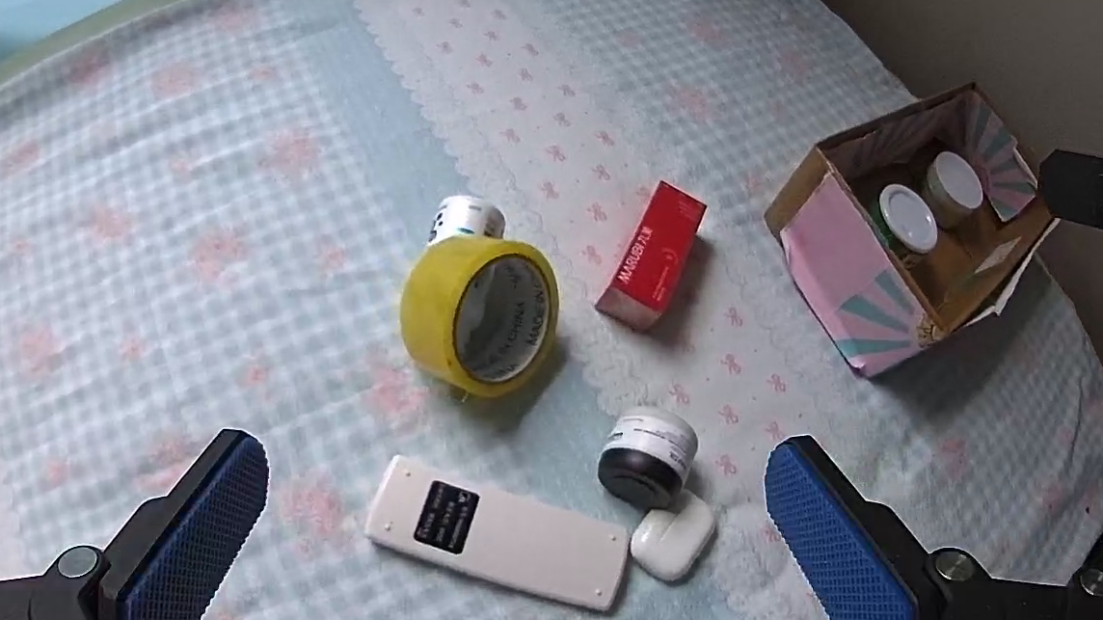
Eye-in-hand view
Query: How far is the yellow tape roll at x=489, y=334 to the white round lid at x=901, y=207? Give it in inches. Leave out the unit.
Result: 14.5
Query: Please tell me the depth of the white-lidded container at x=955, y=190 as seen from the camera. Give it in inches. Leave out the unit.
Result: 18.7
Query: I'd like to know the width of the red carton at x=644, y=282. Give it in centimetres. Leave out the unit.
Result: 4.2
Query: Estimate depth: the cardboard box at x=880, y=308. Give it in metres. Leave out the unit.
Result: 0.383
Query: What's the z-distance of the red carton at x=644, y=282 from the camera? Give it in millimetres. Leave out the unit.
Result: 398
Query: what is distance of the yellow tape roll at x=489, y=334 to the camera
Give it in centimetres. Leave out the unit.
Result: 40.7
